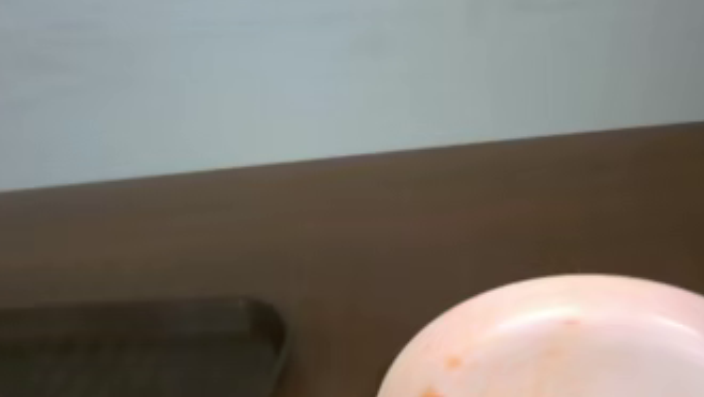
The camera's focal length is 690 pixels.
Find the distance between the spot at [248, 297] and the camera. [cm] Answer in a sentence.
From where the picture was taken, the spot at [248, 297] is about 42.5 cm away.
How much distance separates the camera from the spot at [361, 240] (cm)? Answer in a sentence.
The estimated depth of the spot at [361, 240] from the camera is 50.2 cm.
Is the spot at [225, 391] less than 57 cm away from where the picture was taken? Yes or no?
yes
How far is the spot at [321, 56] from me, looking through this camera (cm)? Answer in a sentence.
The depth of the spot at [321, 56] is 60.4 cm.
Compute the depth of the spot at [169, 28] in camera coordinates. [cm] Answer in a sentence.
From where the picture was taken, the spot at [169, 28] is about 61.5 cm away.
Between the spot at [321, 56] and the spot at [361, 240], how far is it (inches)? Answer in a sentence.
The Euclidean distance from the spot at [361, 240] to the spot at [321, 56] measures 7.3 in.
